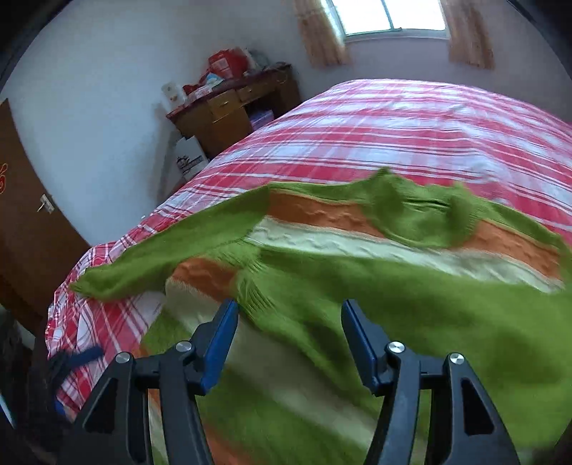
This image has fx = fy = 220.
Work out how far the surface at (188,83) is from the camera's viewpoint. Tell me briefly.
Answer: Close to 1.48 m.
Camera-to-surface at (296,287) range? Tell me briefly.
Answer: I'd say 0.16 m.
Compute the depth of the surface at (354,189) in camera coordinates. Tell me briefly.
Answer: Depth: 0.23 m.
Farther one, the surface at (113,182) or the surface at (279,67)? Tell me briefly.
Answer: The surface at (279,67) is the farther one.
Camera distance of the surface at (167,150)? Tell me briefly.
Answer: 1.58 m, roughly.
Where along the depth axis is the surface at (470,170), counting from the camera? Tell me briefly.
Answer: The surface at (470,170) sits about 0.20 m away.
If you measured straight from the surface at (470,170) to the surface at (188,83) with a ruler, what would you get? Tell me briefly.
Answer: Around 2.24 m, point to point.
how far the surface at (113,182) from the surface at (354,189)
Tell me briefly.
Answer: Roughly 1.84 m.
